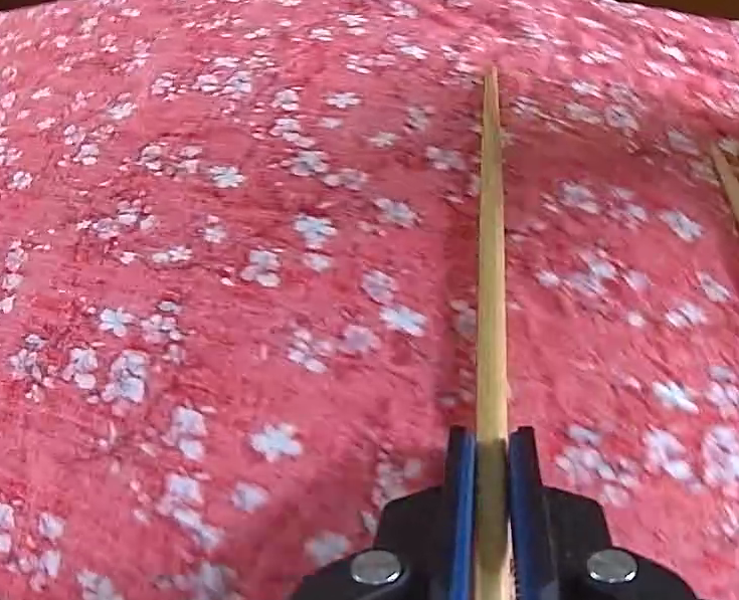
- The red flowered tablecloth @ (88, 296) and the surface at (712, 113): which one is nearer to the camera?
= red flowered tablecloth @ (88, 296)
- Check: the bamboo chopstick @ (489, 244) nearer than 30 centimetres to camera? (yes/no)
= yes
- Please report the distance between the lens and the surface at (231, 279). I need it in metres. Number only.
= 0.166
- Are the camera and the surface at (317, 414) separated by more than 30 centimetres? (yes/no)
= no
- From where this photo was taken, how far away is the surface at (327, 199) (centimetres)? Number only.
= 18.3
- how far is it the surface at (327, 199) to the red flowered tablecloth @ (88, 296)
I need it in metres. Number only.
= 0.077
